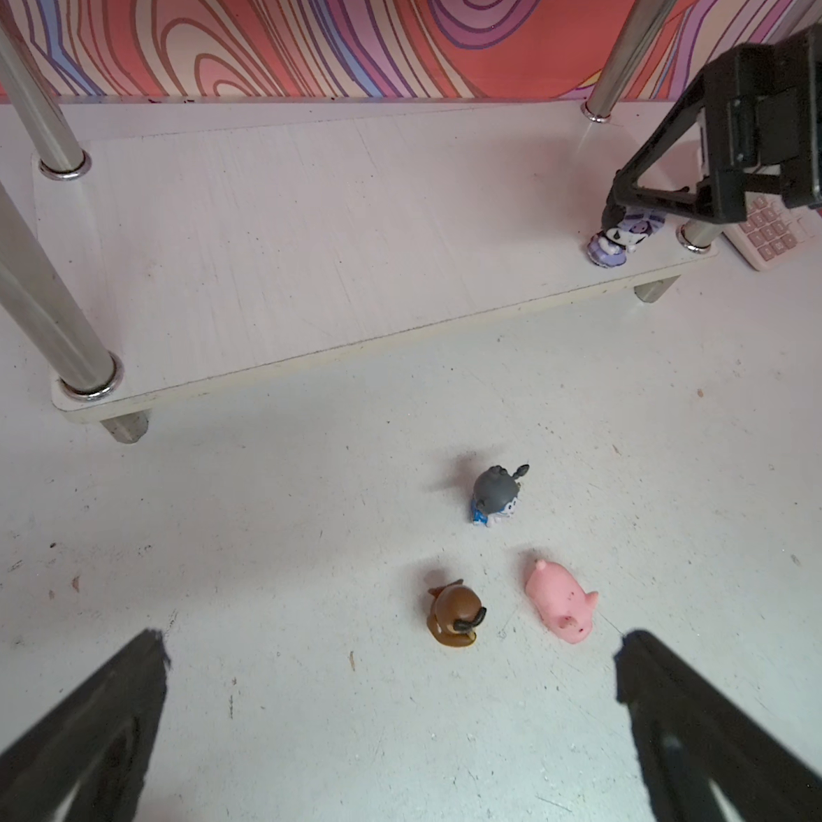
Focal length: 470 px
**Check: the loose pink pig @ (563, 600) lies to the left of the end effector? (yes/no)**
no

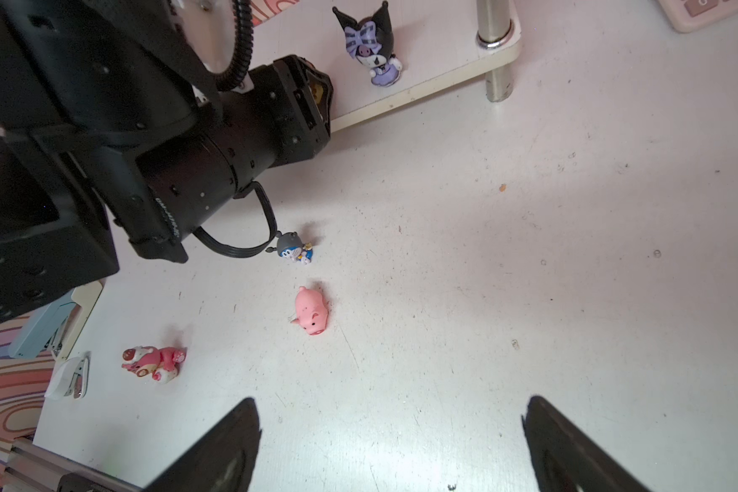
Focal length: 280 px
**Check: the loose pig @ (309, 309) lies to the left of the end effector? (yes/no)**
yes

